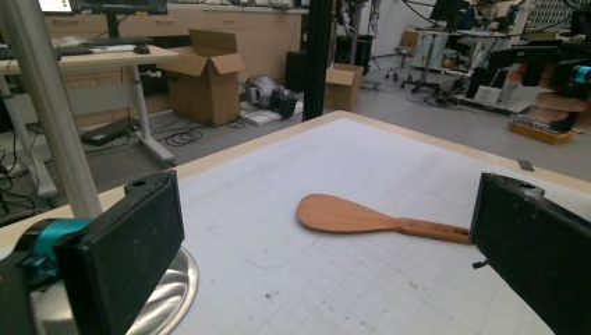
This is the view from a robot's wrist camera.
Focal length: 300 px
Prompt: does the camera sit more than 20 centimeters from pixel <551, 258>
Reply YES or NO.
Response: NO

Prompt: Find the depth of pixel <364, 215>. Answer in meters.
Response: Its depth is about 0.396 meters.

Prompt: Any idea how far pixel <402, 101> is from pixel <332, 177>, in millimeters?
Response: Just about 3261 millimeters.

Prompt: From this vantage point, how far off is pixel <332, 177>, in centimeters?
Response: Looks like 49.3 centimeters.

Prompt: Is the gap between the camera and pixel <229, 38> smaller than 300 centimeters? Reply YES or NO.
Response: YES

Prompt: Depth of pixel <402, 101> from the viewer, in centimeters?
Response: 343.9 centimeters from the camera.

